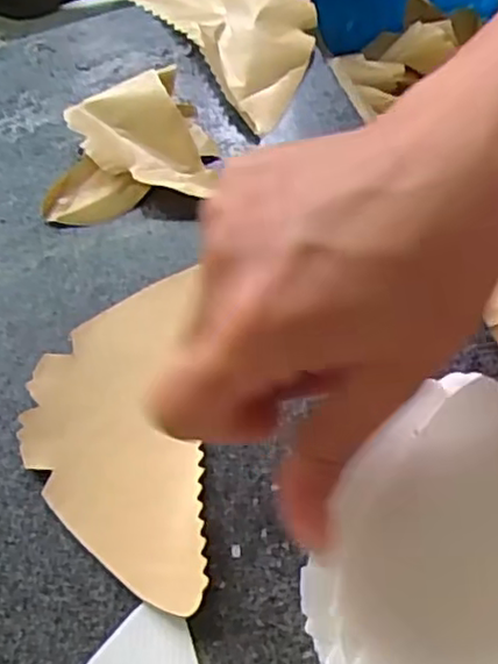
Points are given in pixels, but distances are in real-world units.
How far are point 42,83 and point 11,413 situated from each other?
0.19 metres

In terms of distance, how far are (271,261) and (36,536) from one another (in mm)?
146

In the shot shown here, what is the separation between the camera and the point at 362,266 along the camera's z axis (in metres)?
0.19

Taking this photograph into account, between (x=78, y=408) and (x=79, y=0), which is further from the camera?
(x=79, y=0)

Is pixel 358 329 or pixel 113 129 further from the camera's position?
pixel 113 129

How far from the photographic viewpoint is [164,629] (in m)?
0.24

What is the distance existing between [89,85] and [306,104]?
0.376 ft

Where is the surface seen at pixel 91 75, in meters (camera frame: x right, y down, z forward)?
(-0.084, -0.135, 0.403)

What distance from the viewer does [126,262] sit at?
333 millimetres

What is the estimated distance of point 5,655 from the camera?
24.2cm

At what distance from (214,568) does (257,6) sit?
307mm

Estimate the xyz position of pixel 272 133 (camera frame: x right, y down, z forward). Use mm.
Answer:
(12, -96, 370)

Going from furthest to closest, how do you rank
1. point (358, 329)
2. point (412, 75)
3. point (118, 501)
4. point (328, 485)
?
point (412, 75) → point (118, 501) → point (328, 485) → point (358, 329)

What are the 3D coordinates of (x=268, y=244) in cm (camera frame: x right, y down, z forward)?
(0.5, -2.3, 19.8)

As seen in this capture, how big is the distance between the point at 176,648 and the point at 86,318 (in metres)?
0.15

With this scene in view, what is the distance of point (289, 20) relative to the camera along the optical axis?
41.1cm

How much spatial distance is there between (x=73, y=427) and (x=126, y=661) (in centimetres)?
9.3

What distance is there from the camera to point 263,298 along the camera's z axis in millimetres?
192

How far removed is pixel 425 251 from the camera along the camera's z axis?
0.20m

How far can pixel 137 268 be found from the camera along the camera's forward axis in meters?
0.33

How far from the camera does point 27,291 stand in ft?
1.07

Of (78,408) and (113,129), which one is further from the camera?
(113,129)

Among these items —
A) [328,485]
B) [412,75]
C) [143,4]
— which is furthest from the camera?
[412,75]
